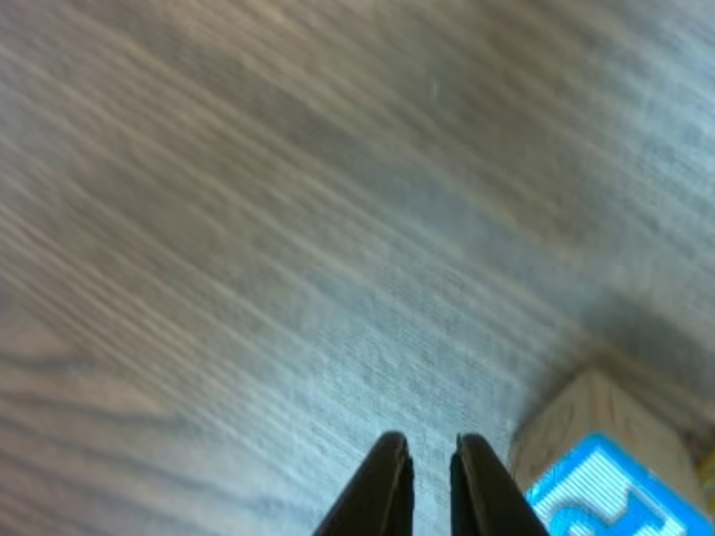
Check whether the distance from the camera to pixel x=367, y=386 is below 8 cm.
No

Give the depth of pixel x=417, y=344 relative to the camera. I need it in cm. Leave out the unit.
15

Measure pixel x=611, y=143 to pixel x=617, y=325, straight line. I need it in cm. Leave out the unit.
4

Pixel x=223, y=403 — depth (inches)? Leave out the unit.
7

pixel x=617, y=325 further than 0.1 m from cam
Yes

